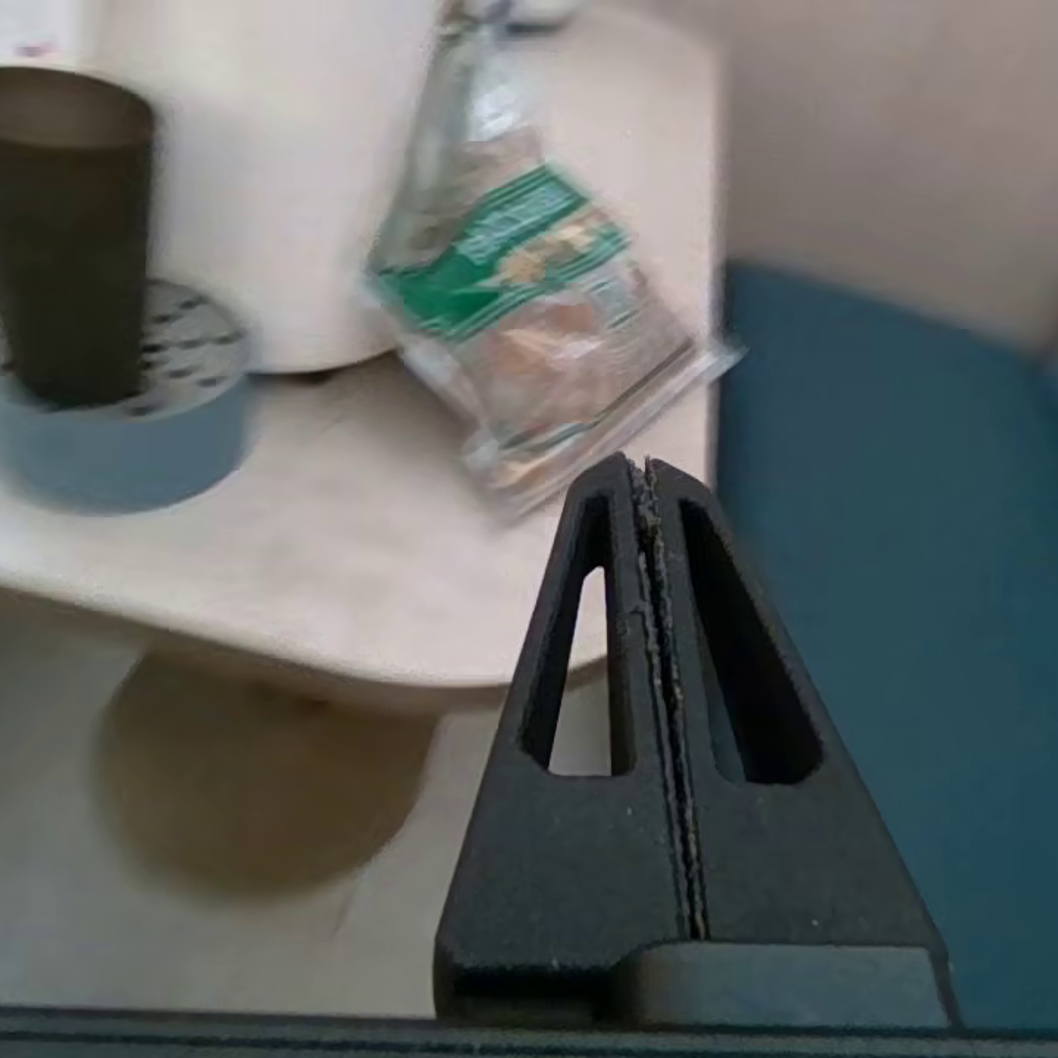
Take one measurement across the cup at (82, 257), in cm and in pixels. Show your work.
Actual size ≈ 12.8 cm
Opposite edges: (38, 68), (117, 401)
Size in the image = √((117 − 38)² + (401 − 68)²) = 342 px
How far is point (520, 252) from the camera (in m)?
0.49
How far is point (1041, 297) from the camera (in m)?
1.34
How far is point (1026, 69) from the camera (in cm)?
116.7
